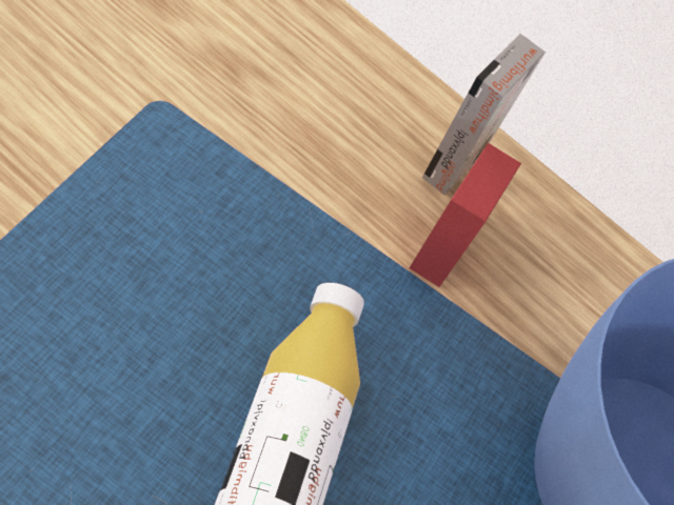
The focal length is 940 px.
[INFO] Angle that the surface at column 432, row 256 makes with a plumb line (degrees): 0
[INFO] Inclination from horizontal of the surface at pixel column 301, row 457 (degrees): 14
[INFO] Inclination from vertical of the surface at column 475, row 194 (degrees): 90
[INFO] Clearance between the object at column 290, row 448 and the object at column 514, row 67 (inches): 5
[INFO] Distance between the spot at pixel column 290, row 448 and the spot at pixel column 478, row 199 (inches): 7
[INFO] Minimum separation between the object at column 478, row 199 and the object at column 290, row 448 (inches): 2
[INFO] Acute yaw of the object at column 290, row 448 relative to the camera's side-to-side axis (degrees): 73
